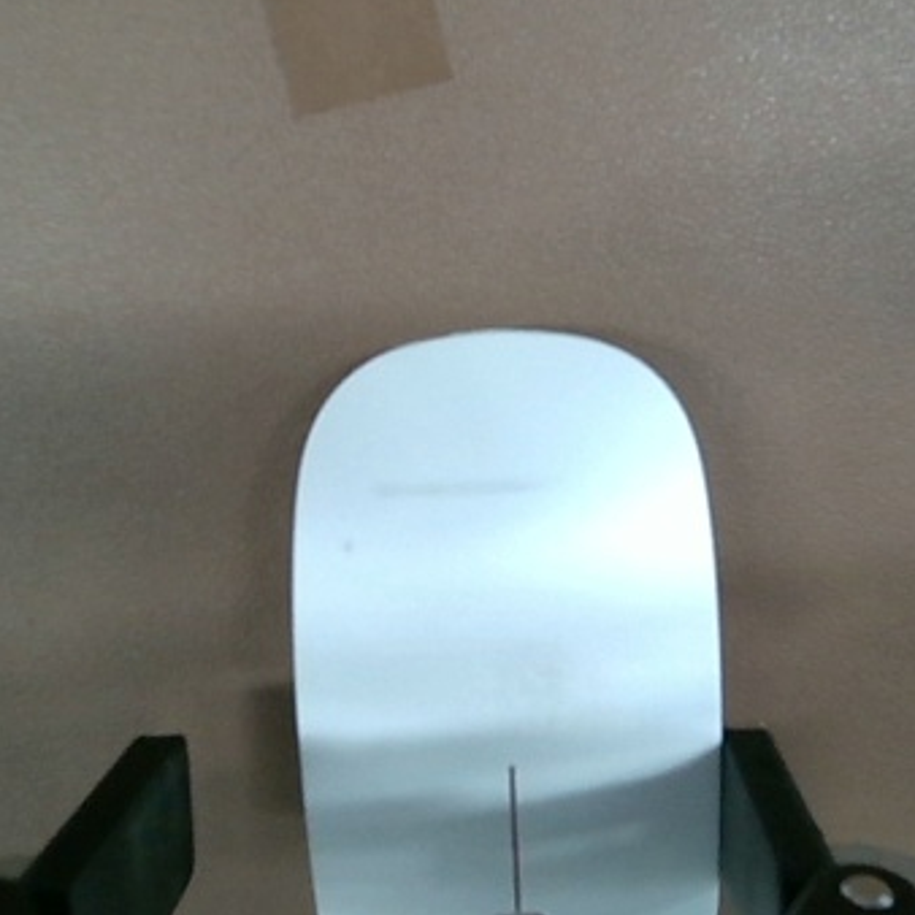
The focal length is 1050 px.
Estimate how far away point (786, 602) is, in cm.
16.0
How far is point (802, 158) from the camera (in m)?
0.15
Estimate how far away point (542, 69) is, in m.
0.15
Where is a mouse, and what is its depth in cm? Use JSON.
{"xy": [507, 602], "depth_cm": 13.7}
